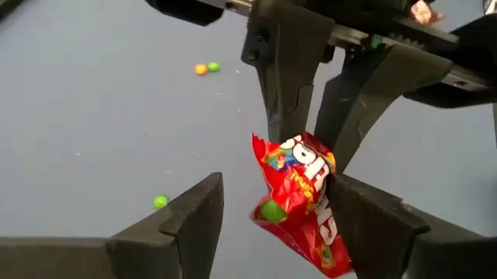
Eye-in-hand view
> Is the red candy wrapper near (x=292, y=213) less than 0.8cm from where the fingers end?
no
